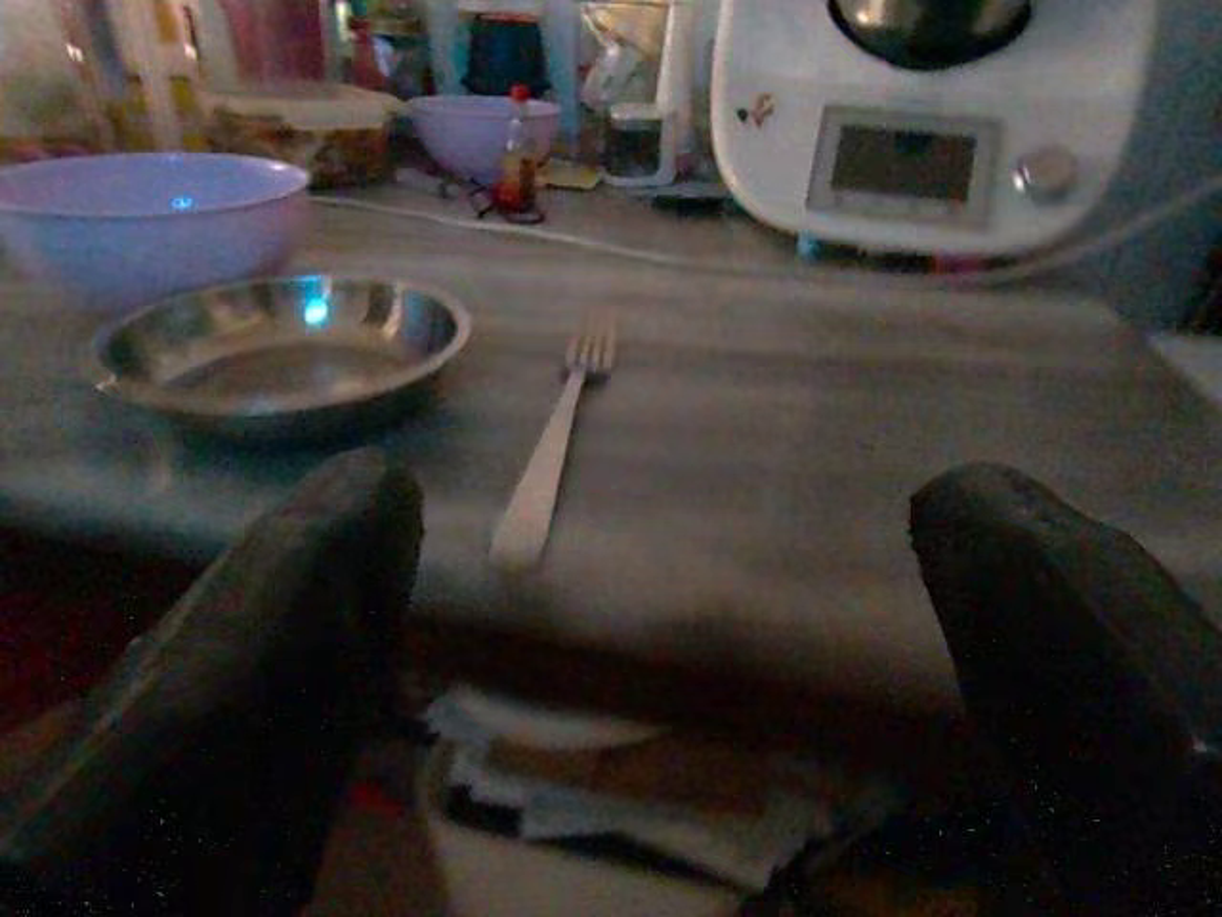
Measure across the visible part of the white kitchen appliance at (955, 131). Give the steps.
Physical span ≈ 26.5 cm
Edge pixels: (713, 131), (1133, 131)
Apparent span = 1133 - 713 = 420 px
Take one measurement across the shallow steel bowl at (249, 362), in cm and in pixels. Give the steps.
Physical span ≈ 12.5 cm
Edge pixels: (106, 369), (459, 352)
Apparent span = sqrt((459 - 106)^2 + (369 - 352)^2) = 353 px
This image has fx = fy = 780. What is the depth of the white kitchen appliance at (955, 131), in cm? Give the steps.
Depth = focal length * physical span / apparent span = 780 * 26.5 / 420 = 49.2 cm
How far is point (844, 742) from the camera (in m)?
0.21
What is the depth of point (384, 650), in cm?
8.5
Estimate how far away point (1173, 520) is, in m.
0.27
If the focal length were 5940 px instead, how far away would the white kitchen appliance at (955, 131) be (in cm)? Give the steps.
Depth = focal length * physical span / apparent span = 5940 * 26.5 / 420 = 374.8 cm
